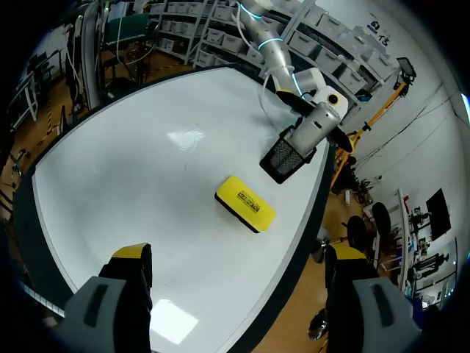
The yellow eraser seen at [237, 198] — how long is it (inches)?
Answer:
around 4.3 inches
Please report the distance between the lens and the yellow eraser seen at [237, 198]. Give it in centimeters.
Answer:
The yellow eraser seen at [237, 198] sits about 26.6 centimeters away.
